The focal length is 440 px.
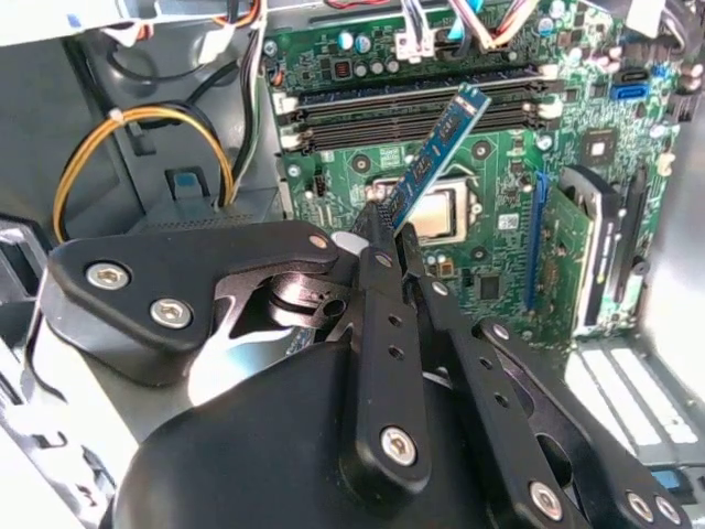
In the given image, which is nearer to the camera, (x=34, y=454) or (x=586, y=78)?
(x=34, y=454)

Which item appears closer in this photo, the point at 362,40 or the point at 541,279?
the point at 362,40

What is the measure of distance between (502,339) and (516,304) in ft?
0.77

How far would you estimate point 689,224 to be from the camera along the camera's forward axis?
277 mm

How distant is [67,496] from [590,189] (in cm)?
29.9

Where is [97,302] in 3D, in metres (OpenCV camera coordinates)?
(-0.040, 0.007, 0.068)

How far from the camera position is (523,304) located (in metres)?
0.33

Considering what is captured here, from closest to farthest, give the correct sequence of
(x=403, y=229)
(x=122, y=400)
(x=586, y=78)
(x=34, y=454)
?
(x=122, y=400) < (x=403, y=229) < (x=34, y=454) < (x=586, y=78)

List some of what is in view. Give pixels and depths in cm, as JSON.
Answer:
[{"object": "motherboard", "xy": [497, 255], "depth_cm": 31.2}]

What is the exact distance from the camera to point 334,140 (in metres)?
0.27

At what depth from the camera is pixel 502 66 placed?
0.812 ft

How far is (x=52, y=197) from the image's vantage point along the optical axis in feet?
0.72

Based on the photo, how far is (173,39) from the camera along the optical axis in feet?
0.83

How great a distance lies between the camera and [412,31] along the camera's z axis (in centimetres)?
20.6

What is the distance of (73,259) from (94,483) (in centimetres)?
18.9

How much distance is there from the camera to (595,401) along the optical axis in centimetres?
29.8

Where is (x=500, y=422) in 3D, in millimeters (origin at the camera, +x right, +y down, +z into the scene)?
(27, 30, 79)

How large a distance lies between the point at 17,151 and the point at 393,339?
0.682 feet
